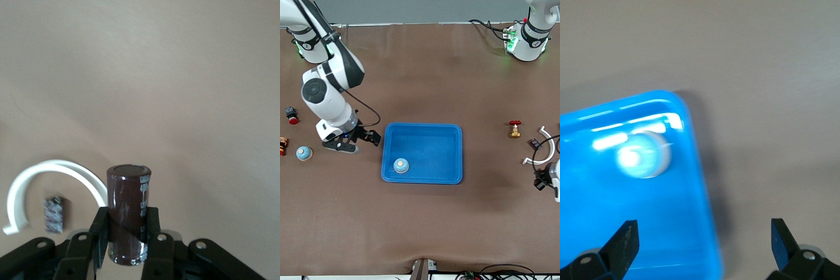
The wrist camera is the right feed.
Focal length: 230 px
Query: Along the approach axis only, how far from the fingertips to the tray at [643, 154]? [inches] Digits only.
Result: 4.5
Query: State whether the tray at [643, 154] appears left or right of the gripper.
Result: left
